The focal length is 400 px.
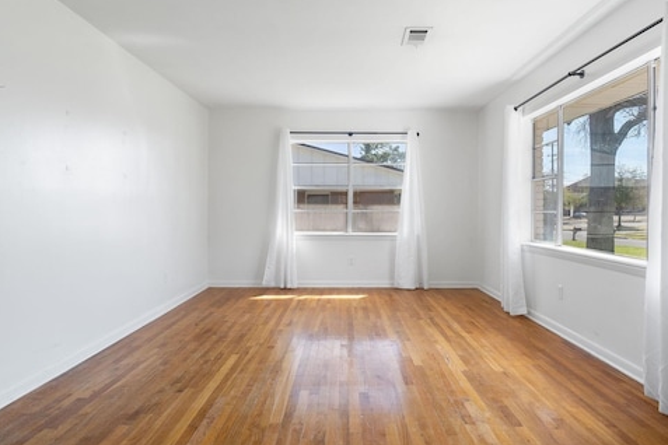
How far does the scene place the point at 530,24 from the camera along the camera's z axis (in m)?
3.08

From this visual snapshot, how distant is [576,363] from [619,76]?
7.06 feet

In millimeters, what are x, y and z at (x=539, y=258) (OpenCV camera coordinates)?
(2105, 360, 4063)

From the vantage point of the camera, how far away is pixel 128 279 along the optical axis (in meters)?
3.78

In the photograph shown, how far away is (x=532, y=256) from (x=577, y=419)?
2312mm

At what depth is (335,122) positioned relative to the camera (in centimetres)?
592

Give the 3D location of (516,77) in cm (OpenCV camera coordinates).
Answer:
(202, -161, 436)

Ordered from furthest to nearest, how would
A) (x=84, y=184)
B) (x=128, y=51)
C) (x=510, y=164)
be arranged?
(x=510, y=164)
(x=128, y=51)
(x=84, y=184)

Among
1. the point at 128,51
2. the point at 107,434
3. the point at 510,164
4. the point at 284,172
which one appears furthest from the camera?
the point at 284,172

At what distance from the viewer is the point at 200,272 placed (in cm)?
571

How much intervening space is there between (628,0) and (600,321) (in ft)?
7.55

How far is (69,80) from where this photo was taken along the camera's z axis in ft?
9.74

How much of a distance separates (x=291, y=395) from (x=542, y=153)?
140 inches

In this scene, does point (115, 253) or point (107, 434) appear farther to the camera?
point (115, 253)

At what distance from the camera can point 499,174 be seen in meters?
5.03

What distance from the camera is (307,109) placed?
591cm

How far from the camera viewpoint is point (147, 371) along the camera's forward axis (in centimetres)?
290

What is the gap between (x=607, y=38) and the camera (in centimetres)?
287

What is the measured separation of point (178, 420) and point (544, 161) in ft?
13.3

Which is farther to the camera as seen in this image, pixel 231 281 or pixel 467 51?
pixel 231 281

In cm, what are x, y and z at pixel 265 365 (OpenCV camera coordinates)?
(-49, 104, 297)

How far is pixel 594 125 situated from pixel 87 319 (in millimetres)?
4385

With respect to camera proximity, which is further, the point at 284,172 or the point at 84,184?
the point at 284,172
